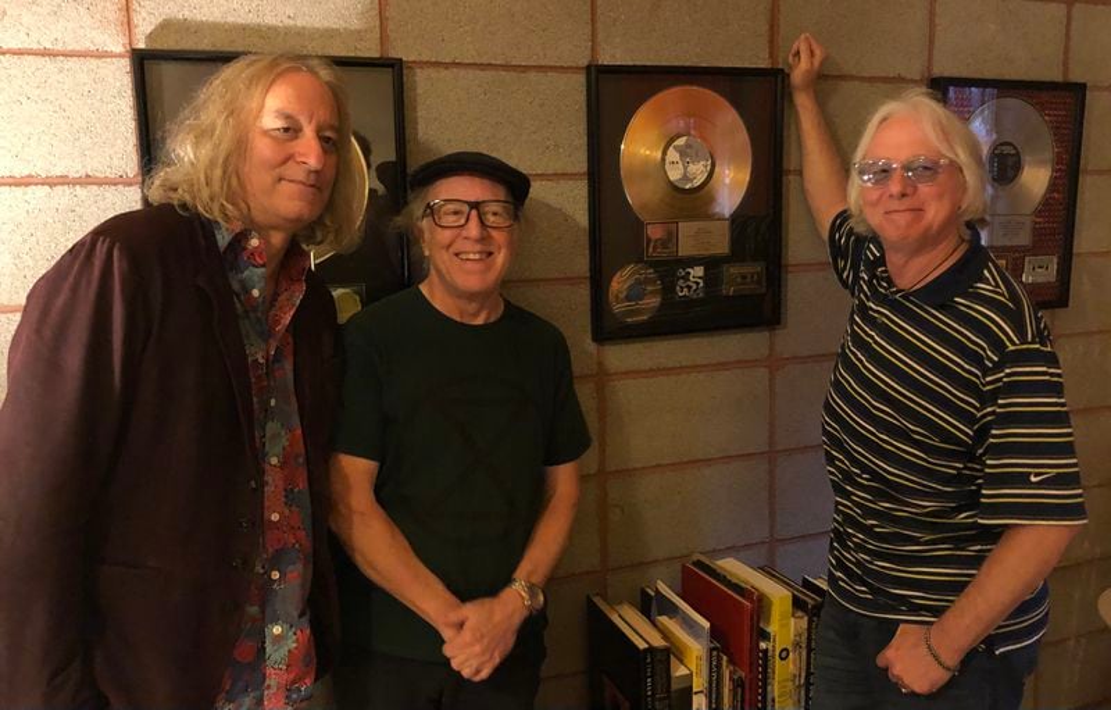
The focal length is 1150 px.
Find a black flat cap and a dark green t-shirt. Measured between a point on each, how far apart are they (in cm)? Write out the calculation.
Black flat cap: pixel (472, 168), depth: about 189.6 cm
Dark green t-shirt: pixel (453, 452), depth: about 190.8 cm
Gap across the image: about 46.9 cm
Depth gap = 190.8 - 189.6 = 1.2 cm
Distance = sqrt(gap across the image^2 + depth gap^2) = sqrt(46.9^2 + 1.2^2) = 46.9 cm
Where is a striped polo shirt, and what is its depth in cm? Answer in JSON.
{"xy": [939, 436], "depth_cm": 181.4}
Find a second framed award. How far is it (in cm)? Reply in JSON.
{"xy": [685, 199], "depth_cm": 222.3}
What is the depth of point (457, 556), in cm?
191.7
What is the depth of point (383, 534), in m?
1.858
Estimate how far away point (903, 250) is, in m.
1.876
